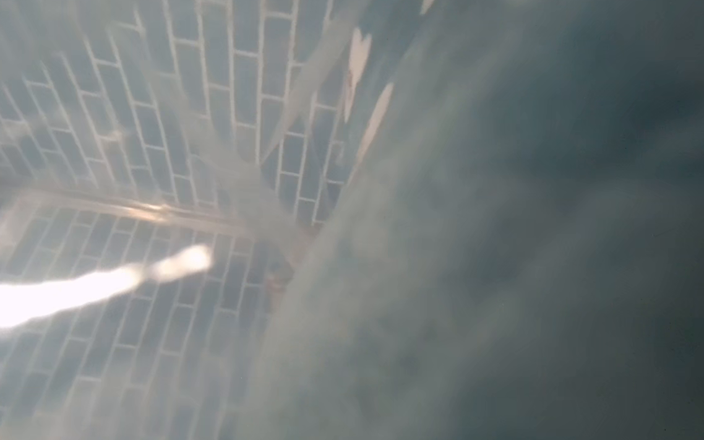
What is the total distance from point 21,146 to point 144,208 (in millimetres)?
223

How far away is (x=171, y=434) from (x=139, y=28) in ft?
1.842

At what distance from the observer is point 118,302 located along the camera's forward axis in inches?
26.10

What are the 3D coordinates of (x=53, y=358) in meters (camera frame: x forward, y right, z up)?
(0.607, -0.483, -0.209)

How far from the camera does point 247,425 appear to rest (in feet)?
0.341

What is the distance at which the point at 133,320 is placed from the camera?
658 millimetres

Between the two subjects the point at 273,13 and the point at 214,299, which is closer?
the point at 273,13

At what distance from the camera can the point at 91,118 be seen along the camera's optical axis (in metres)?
0.648

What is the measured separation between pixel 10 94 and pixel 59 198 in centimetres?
17.2

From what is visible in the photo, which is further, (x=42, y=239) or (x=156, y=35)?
(x=42, y=239)

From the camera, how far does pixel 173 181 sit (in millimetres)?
706

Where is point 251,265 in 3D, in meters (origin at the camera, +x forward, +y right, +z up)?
(0.724, -0.182, -0.077)

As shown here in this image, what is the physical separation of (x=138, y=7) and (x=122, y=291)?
1.365 feet

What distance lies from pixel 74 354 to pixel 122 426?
139 millimetres

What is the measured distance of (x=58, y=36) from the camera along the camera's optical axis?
56.0cm

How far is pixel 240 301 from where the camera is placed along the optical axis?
70.4 centimetres

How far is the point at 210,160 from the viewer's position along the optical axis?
27.24 inches

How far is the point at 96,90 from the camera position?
62.1 cm

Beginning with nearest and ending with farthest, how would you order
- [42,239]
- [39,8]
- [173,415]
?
[39,8], [173,415], [42,239]

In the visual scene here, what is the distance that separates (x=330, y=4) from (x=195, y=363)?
53.9 centimetres

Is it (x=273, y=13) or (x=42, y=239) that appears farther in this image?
(x=42, y=239)

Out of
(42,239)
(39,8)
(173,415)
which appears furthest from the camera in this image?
(42,239)

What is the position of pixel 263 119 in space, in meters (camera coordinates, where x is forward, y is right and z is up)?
(0.649, -0.142, 0.144)
